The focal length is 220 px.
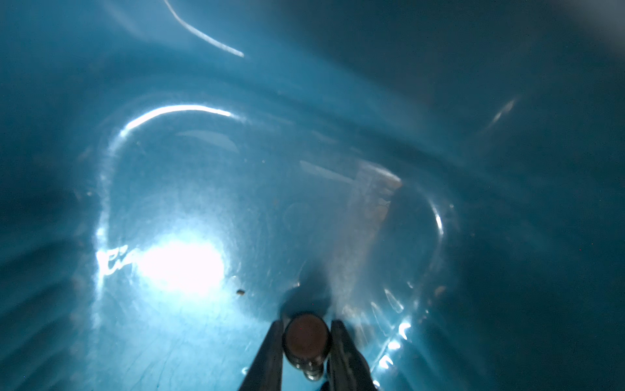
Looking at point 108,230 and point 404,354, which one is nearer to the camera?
point 108,230

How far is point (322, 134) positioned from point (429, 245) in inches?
2.51

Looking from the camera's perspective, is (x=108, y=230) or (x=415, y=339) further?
(x=415, y=339)

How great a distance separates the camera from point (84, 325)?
0.083 meters

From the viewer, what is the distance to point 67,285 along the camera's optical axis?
7.3 centimetres

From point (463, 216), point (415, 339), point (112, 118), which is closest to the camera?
point (112, 118)

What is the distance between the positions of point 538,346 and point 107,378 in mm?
164

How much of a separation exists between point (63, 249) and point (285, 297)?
0.075m

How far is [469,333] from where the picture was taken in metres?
0.084

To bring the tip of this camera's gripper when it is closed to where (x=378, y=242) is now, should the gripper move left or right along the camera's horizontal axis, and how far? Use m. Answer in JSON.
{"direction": "right", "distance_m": 0.030}

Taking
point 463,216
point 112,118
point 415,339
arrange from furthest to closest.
point 415,339, point 463,216, point 112,118

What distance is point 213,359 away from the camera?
10.1 centimetres

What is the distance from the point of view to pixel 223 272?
0.085 meters

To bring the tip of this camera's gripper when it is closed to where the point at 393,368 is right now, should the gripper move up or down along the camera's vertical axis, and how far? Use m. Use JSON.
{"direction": "down", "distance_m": 0.025}

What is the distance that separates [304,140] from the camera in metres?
0.069

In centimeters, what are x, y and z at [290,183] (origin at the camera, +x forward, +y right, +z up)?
(7.5, -0.6, 0.8)

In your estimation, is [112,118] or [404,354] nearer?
[112,118]

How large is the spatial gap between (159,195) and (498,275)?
11.8 centimetres

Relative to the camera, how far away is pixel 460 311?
8.8cm

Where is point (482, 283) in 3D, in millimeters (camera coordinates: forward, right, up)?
(81, 66, -27)

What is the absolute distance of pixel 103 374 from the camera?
0.096 meters

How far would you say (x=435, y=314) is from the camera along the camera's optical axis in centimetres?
9.7

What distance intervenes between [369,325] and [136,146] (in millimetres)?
114

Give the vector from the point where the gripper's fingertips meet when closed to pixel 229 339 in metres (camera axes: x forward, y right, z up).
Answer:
(0.004, -0.034, -0.005)

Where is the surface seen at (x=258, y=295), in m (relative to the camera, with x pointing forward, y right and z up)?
(0.091, -0.020, -0.034)

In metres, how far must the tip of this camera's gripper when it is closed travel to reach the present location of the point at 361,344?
0.035

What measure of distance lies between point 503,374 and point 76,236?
14.5cm
